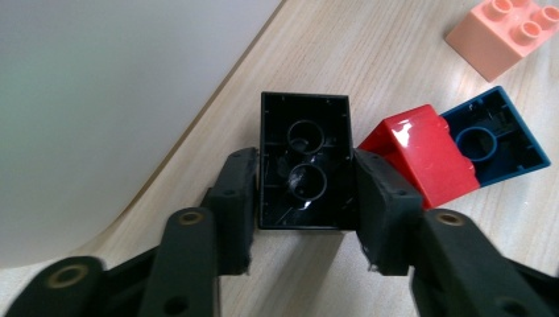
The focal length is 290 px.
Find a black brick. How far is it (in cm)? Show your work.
Position in the image: (303, 159)
Opposite edges: (307, 228), (310, 93)
Span in pixels = sqrt((310 - 307)^2 + (228 - 93)^2) = 135 px
True span: about 4.3 cm
Depth = focal length * true span / span in pixels = 290 * 4.3 / 135 = 9.2 cm
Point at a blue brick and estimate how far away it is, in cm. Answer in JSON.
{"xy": [492, 135], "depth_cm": 10.2}
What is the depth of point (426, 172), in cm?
8.8
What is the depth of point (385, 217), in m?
0.066
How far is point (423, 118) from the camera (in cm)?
9.4
